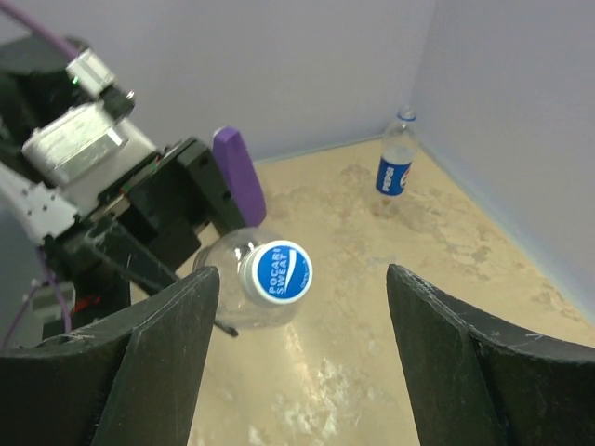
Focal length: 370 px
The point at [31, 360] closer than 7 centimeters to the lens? yes
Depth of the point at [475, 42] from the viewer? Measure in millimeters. It's about 726 millimeters away.
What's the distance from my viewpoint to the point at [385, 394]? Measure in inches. 20.3 inches, roughly.
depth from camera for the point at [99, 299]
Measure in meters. Roughly 0.594 meters from the viewpoint.
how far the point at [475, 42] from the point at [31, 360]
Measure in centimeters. About 86.9 centimeters apart.
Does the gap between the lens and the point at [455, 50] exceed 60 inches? no
